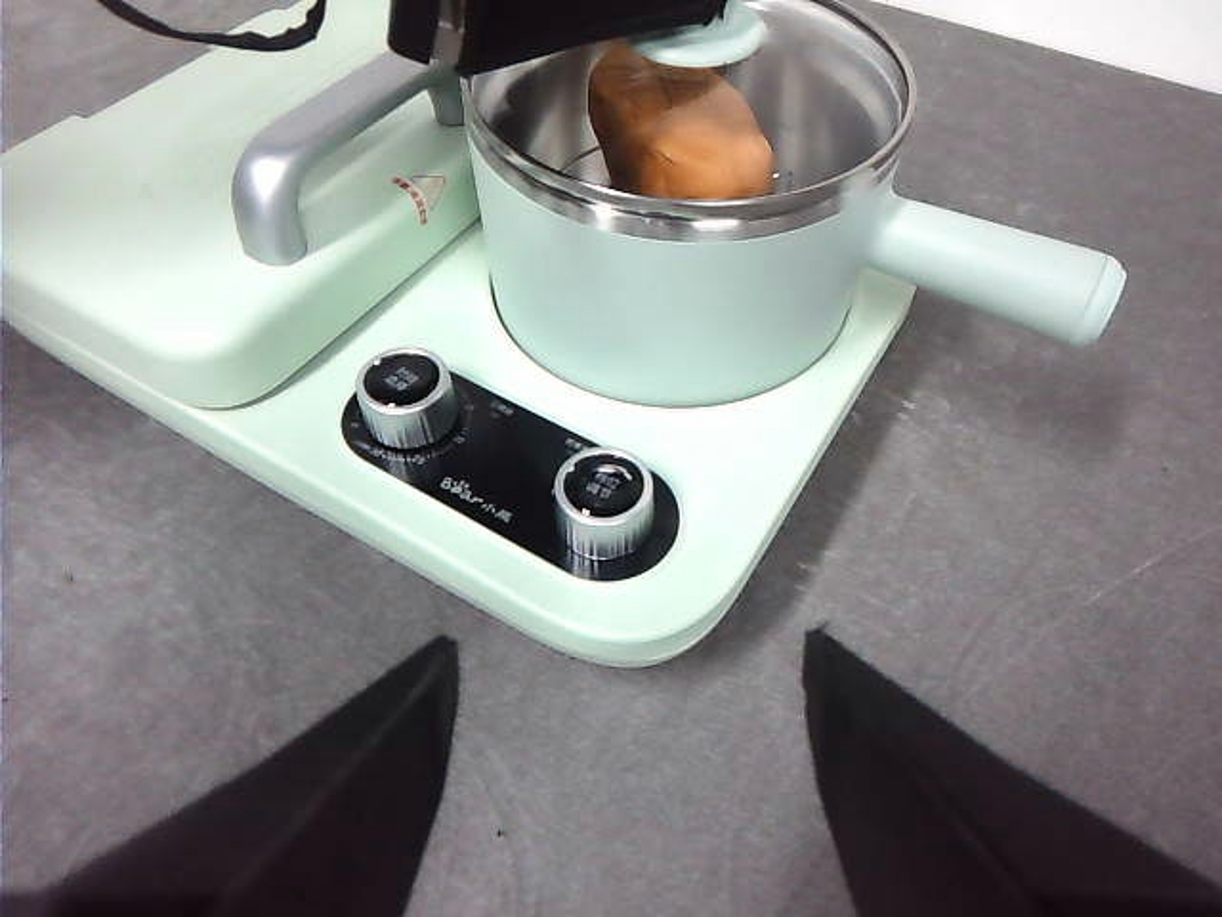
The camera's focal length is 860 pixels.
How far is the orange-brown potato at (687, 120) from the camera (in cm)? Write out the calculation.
Physical size: about 6.2 cm
Endpoints: (590, 120), (755, 120)
Size in the image = 755 - 590 = 165 px
Depth = focal length * physical size / size in the image = 860 * 6.2 / 165 = 32.3 cm
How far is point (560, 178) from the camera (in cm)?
26.6
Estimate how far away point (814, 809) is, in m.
0.294
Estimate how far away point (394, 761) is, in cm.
9.6
